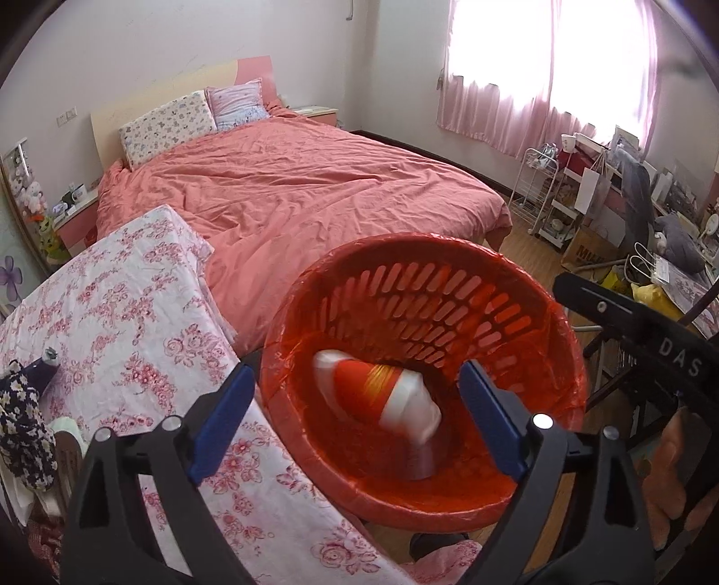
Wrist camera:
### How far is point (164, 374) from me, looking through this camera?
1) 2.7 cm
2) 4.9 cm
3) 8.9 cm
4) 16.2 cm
4

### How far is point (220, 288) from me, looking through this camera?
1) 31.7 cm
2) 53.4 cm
2

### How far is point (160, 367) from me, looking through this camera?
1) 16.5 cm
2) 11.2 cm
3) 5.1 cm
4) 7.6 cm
1

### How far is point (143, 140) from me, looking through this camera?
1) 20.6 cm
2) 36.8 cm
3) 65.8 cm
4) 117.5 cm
4

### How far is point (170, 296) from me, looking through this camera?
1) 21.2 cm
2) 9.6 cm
1

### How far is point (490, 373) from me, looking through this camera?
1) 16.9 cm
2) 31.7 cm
2

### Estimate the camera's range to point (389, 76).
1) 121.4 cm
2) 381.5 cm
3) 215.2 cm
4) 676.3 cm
3

